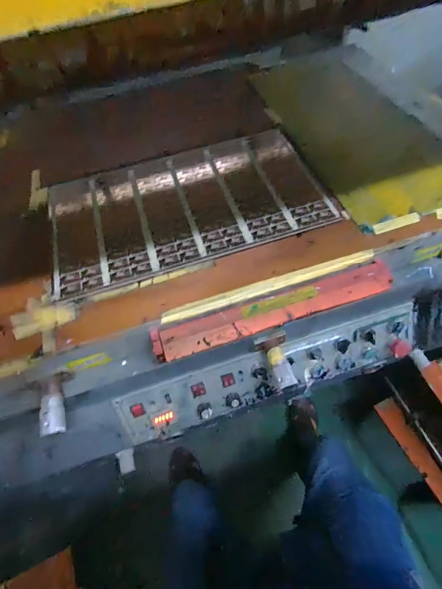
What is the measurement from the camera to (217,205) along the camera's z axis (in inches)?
24.52

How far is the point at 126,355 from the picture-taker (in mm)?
542

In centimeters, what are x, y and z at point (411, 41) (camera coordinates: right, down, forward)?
(100.1, -133.5, 170.8)

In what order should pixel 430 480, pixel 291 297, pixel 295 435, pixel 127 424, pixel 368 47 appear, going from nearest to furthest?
pixel 291 297 → pixel 127 424 → pixel 430 480 → pixel 368 47 → pixel 295 435

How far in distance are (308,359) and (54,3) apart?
61.7 centimetres

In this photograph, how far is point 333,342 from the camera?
63.9cm

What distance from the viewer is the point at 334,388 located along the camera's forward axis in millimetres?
1270

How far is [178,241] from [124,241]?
0.321 ft

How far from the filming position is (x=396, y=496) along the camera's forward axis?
1.140 metres

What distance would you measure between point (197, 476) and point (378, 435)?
0.676 metres

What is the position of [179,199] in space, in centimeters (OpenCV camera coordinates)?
(-8.2, -18.5, 63.5)

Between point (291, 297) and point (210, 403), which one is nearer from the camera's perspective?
point (291, 297)

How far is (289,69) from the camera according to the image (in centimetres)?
87.3

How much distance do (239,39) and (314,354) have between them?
0.539 metres

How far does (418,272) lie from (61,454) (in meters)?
0.758

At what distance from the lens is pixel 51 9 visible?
0.126m

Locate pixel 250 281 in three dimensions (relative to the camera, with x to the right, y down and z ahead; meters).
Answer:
(0.048, -0.021, 0.527)

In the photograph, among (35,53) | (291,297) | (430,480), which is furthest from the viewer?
(430,480)

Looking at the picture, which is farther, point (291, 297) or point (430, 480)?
point (430, 480)

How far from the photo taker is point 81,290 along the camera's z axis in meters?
0.543

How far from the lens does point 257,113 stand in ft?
2.555

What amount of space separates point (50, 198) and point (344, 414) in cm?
120.9

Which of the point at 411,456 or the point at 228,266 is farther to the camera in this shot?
the point at 411,456
